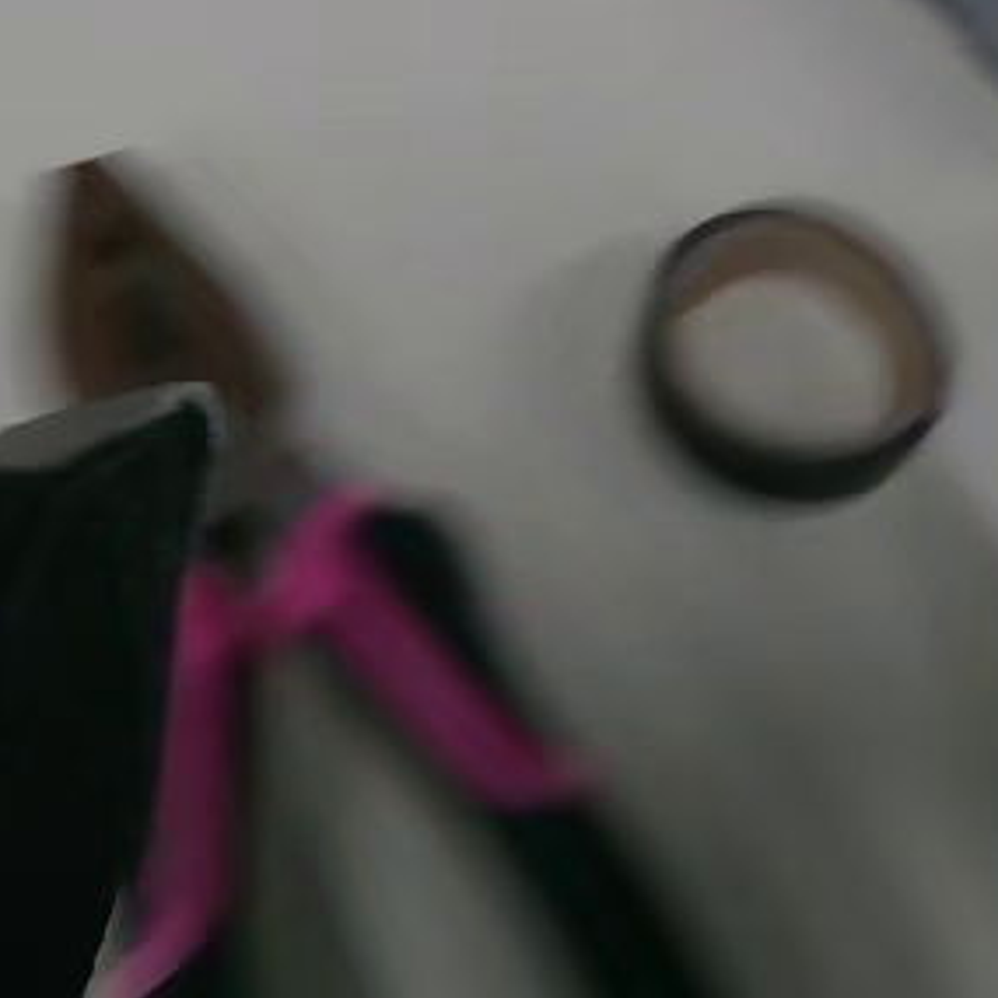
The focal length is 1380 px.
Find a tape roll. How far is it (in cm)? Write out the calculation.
Position in the image: (772, 239)
Opposite edges: (677, 244), (897, 465)
Apparent size = sqrt((897 - 677)^2 + (465 - 244)^2) = 312 px
True size ≈ 4.3 cm
Distance from the camera = focal length * true size / apparent size = 1380 * 4.3 / 312 = 19.0 cm
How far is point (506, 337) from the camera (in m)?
0.187
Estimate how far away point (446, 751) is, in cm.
14.7
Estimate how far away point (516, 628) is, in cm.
16.2
